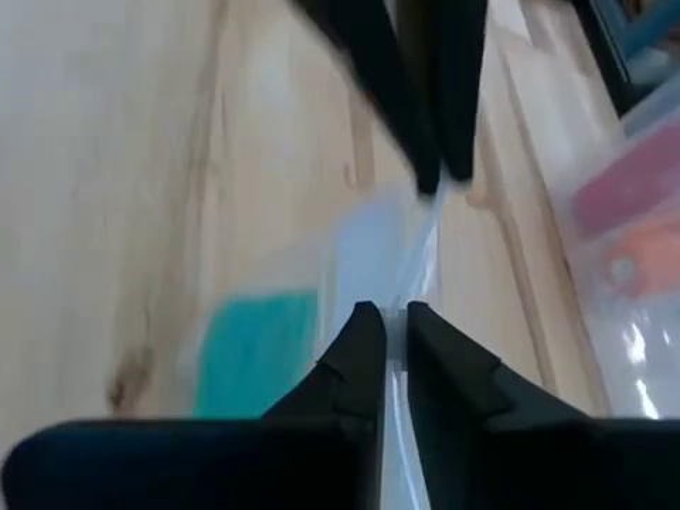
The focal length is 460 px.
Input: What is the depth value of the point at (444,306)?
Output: Its depth is about 10.9 inches.
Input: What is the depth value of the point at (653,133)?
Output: Its depth is about 12.2 inches.
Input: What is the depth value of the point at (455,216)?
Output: Its depth is about 12.3 inches.
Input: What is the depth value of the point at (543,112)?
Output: Its depth is about 15.8 inches.
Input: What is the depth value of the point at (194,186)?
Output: Its depth is about 9.8 inches.
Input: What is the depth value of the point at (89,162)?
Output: Its depth is about 9.2 inches.
